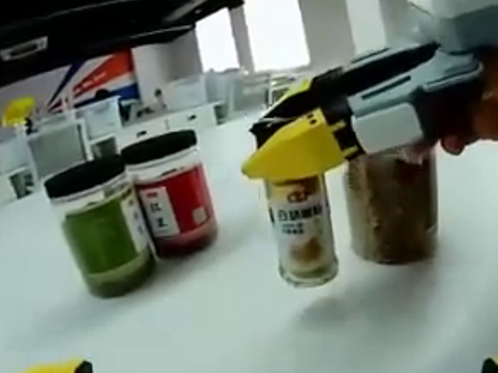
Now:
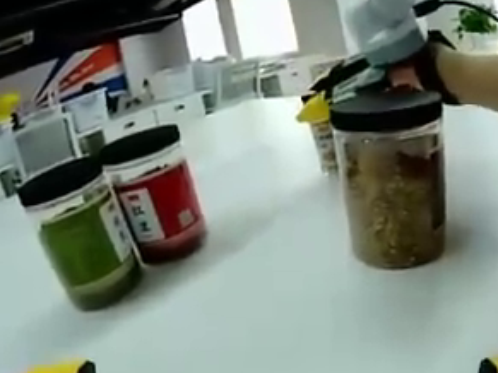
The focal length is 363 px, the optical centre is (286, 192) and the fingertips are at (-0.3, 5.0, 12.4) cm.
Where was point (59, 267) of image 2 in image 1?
[79, 256]
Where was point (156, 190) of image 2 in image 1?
[173, 189]
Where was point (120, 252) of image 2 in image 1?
[138, 244]
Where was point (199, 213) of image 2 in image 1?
[211, 211]
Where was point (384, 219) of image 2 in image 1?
[380, 217]
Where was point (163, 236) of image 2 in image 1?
[178, 232]
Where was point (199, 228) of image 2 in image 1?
[211, 225]
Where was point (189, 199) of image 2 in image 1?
[203, 198]
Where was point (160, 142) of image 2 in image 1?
[177, 146]
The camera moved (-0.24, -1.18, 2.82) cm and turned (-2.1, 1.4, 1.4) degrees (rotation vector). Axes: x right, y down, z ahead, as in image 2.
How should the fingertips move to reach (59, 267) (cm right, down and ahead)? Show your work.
In image 1: (79, 256)
Lens distortion: too large to triangulate
Depth ≈ 26.7 cm
Right of the camera ≈ -19.9 cm
Down from the camera ≈ 6.5 cm
Offset = (right, down, depth) - fingertips = (-19.9, 6.5, 26.7) - (-0.3, 5.0, 12.4) = (-19.6, 1.5, 14.3) cm
Would closing now pinch that exact spot? no
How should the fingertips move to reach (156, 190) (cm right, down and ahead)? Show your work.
In image 1: (173, 189)
Lens distortion: too large to triangulate
Depth ≈ 31.7 cm
Right of the camera ≈ -11.9 cm
Down from the camera ≈ -0.2 cm
Offset = (right, down, depth) - fingertips = (-11.9, -0.2, 31.7) - (-0.3, 5.0, 12.4) = (-11.6, -5.2, 19.3) cm
Would closing now pinch that exact spot? no
